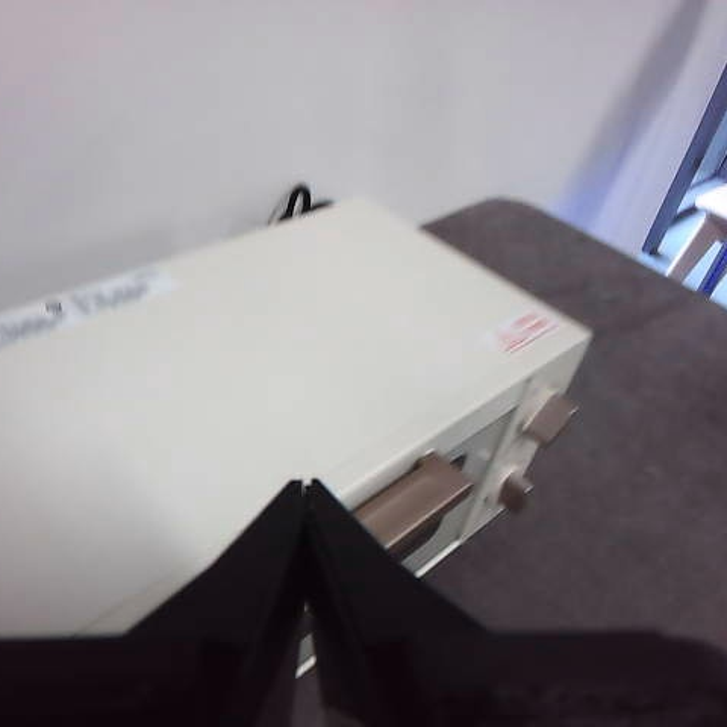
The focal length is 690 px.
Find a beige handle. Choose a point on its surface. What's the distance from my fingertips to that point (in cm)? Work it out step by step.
Where the fingertips would meet: pixel (309, 529), depth ~ 12.3 cm
Beige handle: pixel (412, 509), depth ~ 32.4 cm
Forward = object depth - fingertip depth = 32.4 - 12.3 = 20.1 cm
Right of the fingertips ~ 5.0 cm
Down from the fingertips ~ 3.9 cm
Distance = sqrt(forward**2 + right**2 + down**2) = sqrt(20.1**2 + 5.0**2 + 3.9**2) = 21.1 cm
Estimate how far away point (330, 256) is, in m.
0.46
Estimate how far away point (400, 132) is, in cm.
80.5
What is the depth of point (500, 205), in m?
1.00
